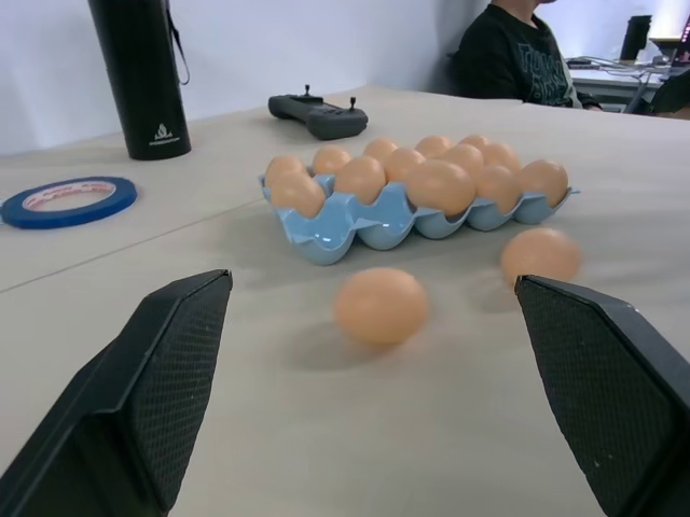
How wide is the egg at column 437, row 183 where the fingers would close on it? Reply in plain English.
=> That'd be about 36 millimeters.
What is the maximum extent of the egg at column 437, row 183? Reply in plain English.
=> That's around 52 millimeters.
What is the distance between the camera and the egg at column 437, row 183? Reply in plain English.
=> 303 millimeters from the camera.
